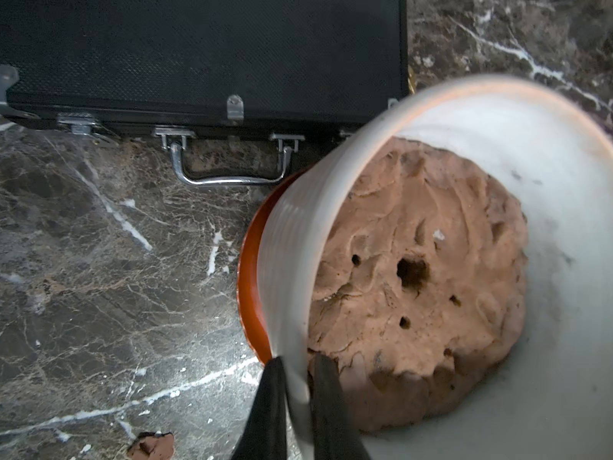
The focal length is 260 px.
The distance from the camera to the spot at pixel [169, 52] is 0.170 meters.
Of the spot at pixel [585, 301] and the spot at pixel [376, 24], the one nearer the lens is the spot at pixel [585, 301].
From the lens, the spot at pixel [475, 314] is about 0.136 meters away.
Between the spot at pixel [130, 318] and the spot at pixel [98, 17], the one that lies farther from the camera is the spot at pixel [130, 318].
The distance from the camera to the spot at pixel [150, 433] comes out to 0.229 meters.
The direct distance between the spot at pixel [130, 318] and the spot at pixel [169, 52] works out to 0.201 meters.
